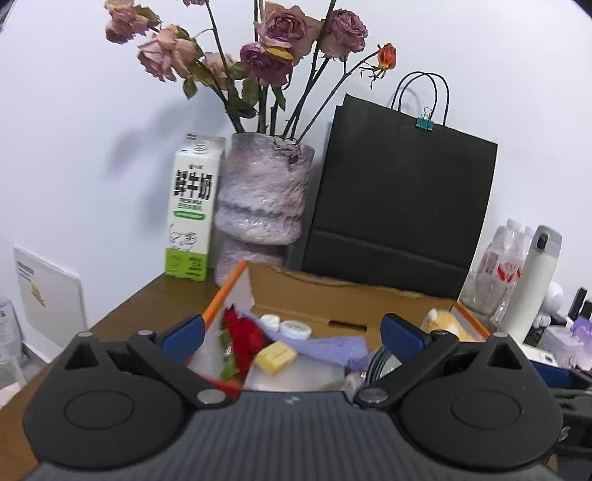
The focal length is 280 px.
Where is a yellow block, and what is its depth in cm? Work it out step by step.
Location: (276, 357)
Edge pixels: (264, 347), (285, 367)
Size in pixels = √((285 − 264)² + (367 − 347)²) = 29 px
True size ≈ 2.4 cm
Depth = focal length × true size / size in pixels = 280 × 2.4 / 29 = 23.2 cm
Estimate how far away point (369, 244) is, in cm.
38.5
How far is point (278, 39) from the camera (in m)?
0.235
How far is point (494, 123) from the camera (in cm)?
40.6
